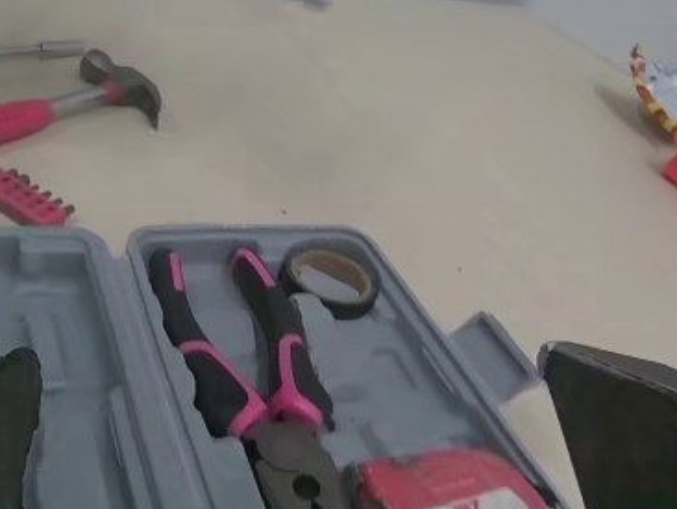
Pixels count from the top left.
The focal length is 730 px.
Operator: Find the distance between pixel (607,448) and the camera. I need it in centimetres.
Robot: 9 centimetres
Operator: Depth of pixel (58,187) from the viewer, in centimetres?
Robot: 34 centimetres
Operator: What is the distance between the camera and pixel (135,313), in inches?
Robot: 10 inches
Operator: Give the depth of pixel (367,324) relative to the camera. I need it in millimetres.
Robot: 318 millimetres
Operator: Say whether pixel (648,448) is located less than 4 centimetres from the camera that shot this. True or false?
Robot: False
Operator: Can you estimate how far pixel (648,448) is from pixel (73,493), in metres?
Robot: 0.17 metres
